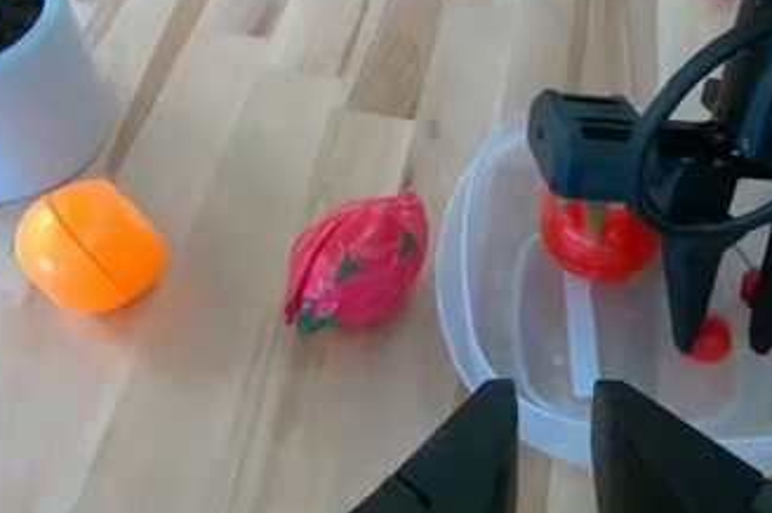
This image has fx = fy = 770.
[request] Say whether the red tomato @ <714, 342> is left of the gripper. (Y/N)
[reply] N
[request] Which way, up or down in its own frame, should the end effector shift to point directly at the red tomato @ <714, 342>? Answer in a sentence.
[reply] In the gripper frame, pointing straight at the red tomato @ <714, 342> requires the gripper to move down.
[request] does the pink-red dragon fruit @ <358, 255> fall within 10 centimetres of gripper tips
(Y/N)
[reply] N
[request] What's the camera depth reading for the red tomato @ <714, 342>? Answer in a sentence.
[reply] The depth of the red tomato @ <714, 342> is 34 centimetres.
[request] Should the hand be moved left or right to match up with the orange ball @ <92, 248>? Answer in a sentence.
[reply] To grasp the orange ball @ <92, 248>, the jaws have to slide left.
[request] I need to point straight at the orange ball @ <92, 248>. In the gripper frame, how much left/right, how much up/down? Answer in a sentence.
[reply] The in-plane displacement from the gripper axis to the orange ball @ <92, 248> amounts to 17 centimetres to the left and 3 centimetres down.
